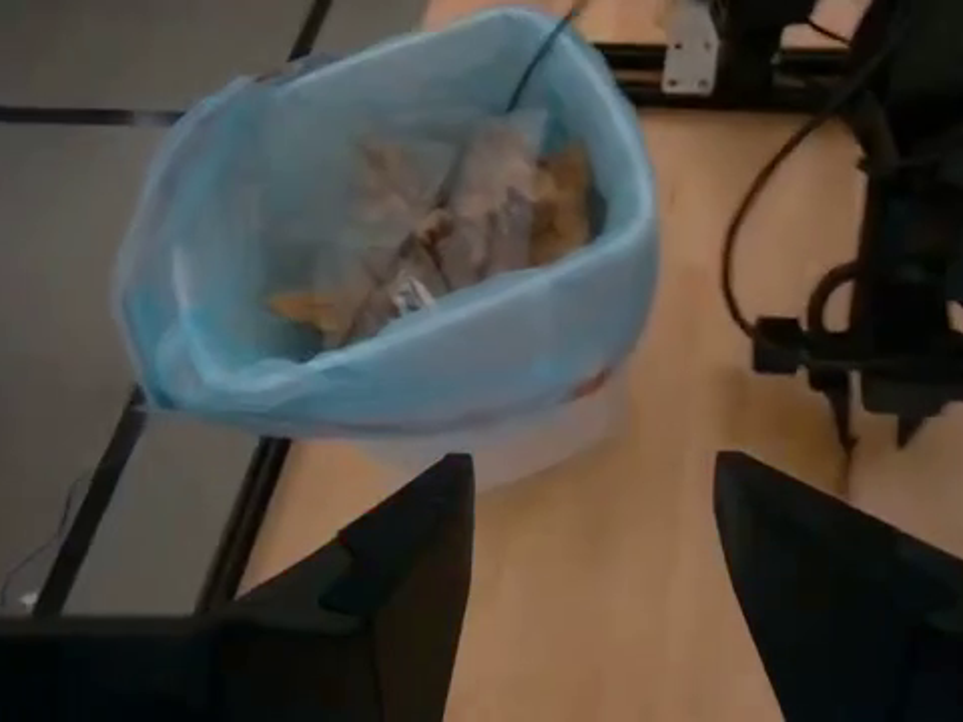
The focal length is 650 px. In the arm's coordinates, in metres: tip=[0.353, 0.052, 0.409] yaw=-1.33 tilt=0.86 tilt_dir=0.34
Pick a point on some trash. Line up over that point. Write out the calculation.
Trash: at (424, 237)
Spot straight below the gripper: (632, 667)
Error right in the picture ~ -0.095 m
Error up in the picture ~ 0.195 m
Picture right, in the arm's axes = (cos(yaw), sin(yaw)) = (cos(-1.33), sin(-1.33)) = (0.238, -0.971)
Picture up, in the arm's axes = (-sin(yaw), cos(yaw)) = (0.971, 0.238)
Move = error right * picture right + error up * picture up = -0.095 * (0.238, -0.971) + 0.195 * (0.971, 0.238) = (0.167, 0.139) m
Goal = tip + move = (0.353, 0.052) + (0.167, 0.139) = (0.520, 0.191) m
Distance to move = sqrt(0.167**2 + 0.139**2) = 0.217 m
Lined up before the move (within 0.02 m)? 0.217 >= 0.02, so no
